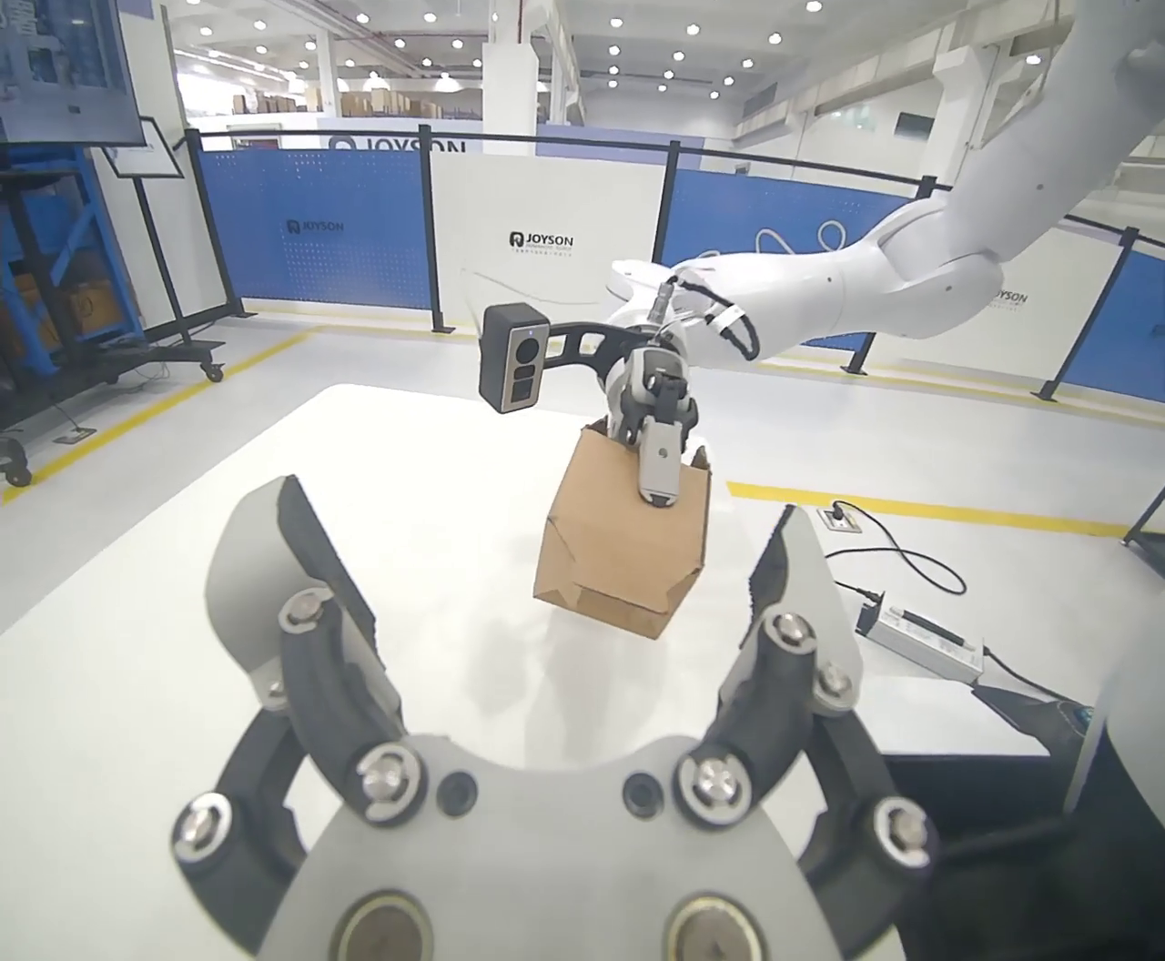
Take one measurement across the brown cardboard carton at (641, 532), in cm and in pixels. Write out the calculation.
Real size ≈ 8.0 cm
Opposite edges: (553, 503), (703, 553)
Apparent size = √((703 - 553)² + (553 - 503)²) = 158 px
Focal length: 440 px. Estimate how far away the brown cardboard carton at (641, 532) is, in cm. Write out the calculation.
Distance = focal length × real size / apparent size = 440 × 8.0 / 158 = 22.3 cm
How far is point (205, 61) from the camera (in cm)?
309.2
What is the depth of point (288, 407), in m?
1.939
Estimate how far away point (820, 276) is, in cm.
36.8
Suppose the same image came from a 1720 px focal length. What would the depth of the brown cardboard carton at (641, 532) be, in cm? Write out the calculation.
Distance = focal length × real size / apparent size = 1720 × 8.0 / 158 = 87.1 cm
